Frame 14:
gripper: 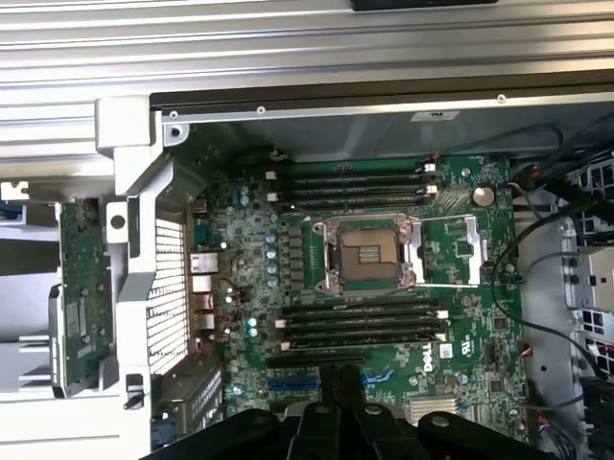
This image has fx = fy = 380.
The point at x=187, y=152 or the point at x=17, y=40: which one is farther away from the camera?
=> the point at x=17, y=40
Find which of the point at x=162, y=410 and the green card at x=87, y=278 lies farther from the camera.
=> the green card at x=87, y=278
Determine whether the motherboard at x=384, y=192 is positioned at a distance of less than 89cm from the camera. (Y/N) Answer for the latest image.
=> Y
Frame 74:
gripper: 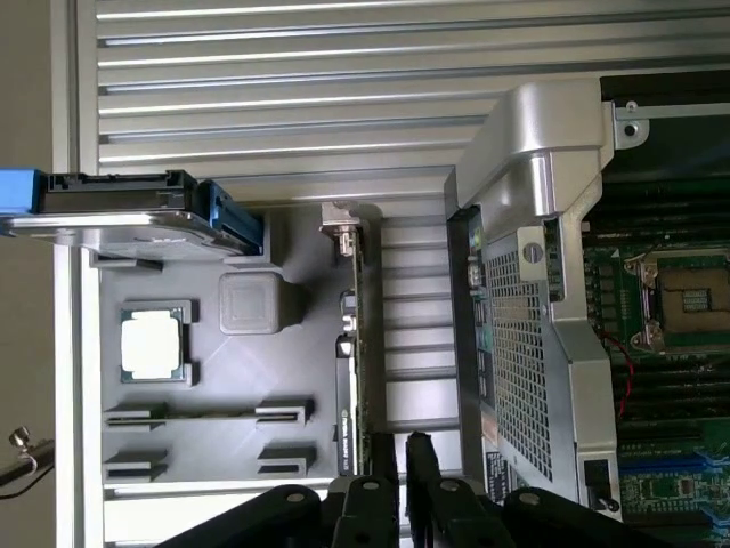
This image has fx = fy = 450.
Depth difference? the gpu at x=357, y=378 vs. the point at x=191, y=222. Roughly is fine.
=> 5cm
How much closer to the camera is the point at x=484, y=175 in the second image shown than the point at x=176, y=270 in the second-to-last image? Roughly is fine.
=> 6cm
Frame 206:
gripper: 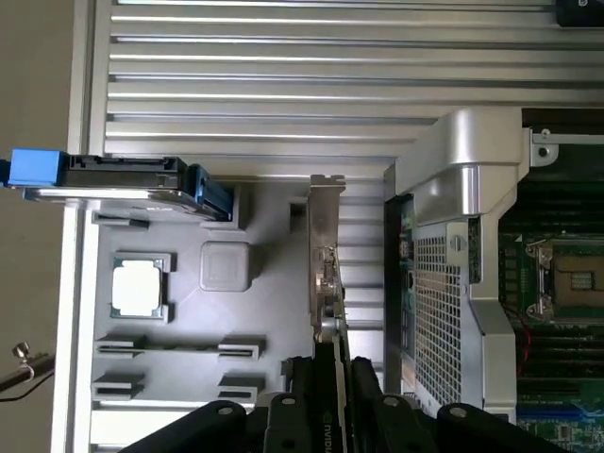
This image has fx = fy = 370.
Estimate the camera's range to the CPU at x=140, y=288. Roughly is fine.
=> 34cm
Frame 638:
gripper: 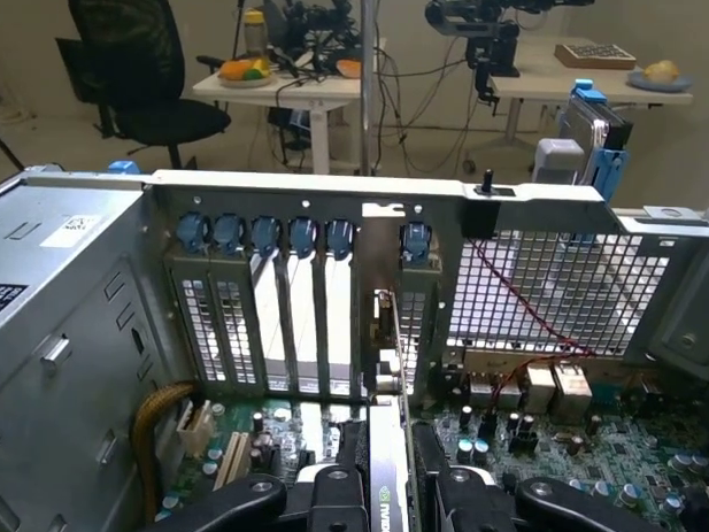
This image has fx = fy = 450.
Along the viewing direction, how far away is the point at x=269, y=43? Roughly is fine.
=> 177cm
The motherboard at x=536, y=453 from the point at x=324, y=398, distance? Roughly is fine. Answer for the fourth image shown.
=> 13cm
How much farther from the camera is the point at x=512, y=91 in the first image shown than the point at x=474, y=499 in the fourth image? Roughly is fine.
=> 12cm
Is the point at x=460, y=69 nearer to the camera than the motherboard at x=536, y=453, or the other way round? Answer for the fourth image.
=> the motherboard at x=536, y=453
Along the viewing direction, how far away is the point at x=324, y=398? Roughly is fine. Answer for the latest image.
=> 30cm
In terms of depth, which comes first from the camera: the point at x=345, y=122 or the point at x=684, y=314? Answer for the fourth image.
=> the point at x=684, y=314
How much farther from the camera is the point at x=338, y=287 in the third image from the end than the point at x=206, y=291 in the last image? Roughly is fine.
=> 10cm
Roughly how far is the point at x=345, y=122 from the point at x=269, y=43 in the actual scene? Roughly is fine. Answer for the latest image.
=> 109cm
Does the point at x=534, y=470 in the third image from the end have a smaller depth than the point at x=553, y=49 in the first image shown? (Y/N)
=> Y
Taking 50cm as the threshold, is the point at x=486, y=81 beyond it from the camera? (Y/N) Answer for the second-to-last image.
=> N
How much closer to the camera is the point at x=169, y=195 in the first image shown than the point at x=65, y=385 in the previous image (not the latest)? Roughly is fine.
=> 9cm
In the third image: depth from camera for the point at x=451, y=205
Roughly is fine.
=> 21cm
